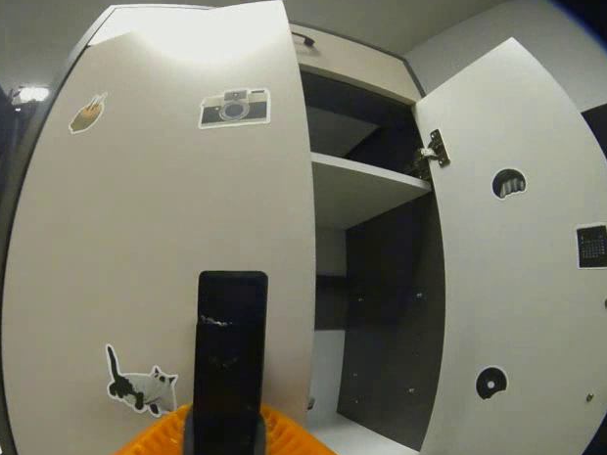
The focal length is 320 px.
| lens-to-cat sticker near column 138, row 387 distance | 0.16 meters |
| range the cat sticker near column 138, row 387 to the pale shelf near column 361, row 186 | 0.39 meters |
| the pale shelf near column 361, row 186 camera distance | 0.44 meters |
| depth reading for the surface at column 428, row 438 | 0.31 meters |
